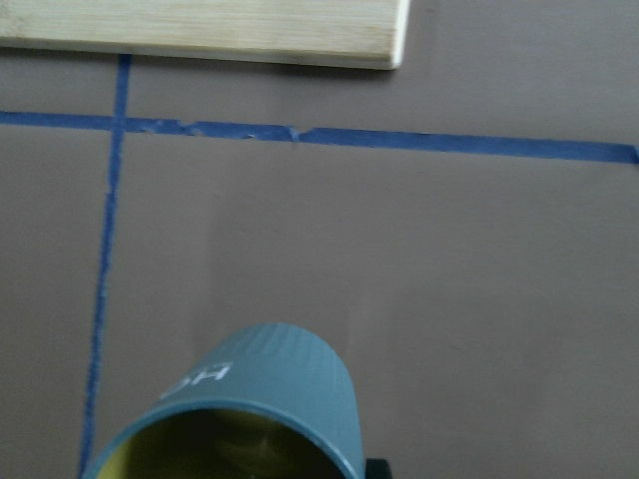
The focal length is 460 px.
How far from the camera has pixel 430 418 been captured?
0.26 metres

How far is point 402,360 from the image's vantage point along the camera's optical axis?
0.26 m

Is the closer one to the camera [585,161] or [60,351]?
[585,161]

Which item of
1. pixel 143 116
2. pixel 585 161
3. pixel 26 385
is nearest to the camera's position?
pixel 585 161

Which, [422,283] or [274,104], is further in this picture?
[274,104]

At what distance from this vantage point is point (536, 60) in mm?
248

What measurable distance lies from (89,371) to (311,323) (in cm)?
16.4

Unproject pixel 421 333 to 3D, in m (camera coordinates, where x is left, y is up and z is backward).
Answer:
(-0.057, -0.054, -0.262)

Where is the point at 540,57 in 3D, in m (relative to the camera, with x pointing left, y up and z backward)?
(-0.118, 0.097, -0.248)

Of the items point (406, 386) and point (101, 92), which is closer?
point (406, 386)

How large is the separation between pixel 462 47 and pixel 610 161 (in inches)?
3.91

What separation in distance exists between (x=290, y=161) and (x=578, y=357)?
194 millimetres

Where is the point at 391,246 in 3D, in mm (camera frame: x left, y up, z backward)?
(-41, -5, -267)

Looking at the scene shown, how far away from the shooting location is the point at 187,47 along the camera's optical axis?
0.934 feet

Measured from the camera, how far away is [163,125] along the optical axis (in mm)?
305

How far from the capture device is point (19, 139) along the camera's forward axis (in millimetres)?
336

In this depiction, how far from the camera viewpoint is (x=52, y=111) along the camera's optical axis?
12.93 inches

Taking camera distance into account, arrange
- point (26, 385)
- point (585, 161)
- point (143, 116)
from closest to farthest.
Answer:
point (585, 161)
point (143, 116)
point (26, 385)

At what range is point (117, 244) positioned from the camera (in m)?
0.31

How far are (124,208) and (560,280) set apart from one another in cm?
27.2

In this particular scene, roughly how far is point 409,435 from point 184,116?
0.24m

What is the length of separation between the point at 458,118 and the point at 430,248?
0.07 metres

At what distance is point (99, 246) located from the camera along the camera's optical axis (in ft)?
1.04
